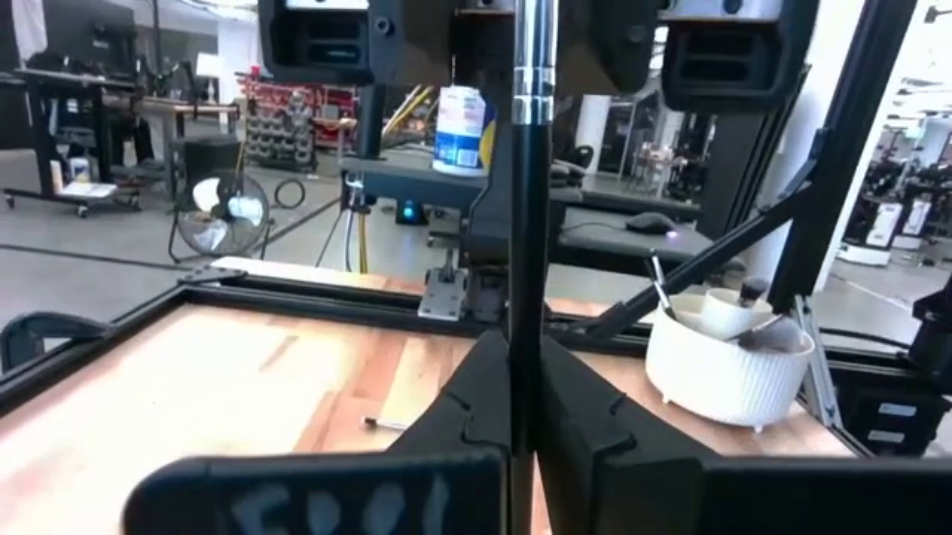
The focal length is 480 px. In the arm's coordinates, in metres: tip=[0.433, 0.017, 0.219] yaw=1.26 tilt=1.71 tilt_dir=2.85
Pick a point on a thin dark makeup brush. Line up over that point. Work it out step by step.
Thin dark makeup brush: at (524, 179)
Spot straight below the gripper: below the picture
Offset right in the picture ≈ -0.008 m
Offset up in the picture ≈ -0.015 m, after correcting for the viewing angle (in raw pixels, the point is above the landing spot)
Picture right, in the arm's axes = (cos(yaw), sin(yaw)) = (cos(1.26), sin(1.26)) = (0.306, 0.952)
Picture up, in the arm's axes = (-sin(yaw), cos(yaw)) = (-0.952, 0.306)
Move = offset right × picture right + offset up × picture up = -0.008 × (0.306, 0.952) + (-0.015) × (-0.952, 0.306) = (0.012, -0.012) m
Goal = tip + move = (0.433, 0.017) + (0.012, -0.012) = (0.445, 0.005) m
Length of the move = √(0.012² + (-0.012)²) = 0.017 m
Lined up already (within 0.02 m)? 0.017 < 0.02, so yes
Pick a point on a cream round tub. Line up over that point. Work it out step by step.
Cream round tub: at (729, 364)
Spot straight below the gripper: below the picture
Offset right in the picture ≈ 0.230 m
Offset up in the picture ≈ 0.304 m
Picture right, in the arm's axes = (cos(yaw), sin(yaw)) = (cos(1.26), sin(1.26)) = (0.306, 0.952)
Picture up, in the arm's axes = (-sin(yaw), cos(yaw)) = (-0.952, 0.306)
Move = offset right × picture right + offset up × picture up = 0.230 × (0.306, 0.952) + 0.304 × (-0.952, 0.306) = (-0.219, 0.312) m
Goal = tip + move = (0.433, 0.017) + (-0.219, 0.312) = (0.214, 0.329) m
Length of the move = √((-0.219)² + 0.312²) = 0.381 m
Lined up already (within 0.02 m)? 0.381 ≥ 0.02, so no
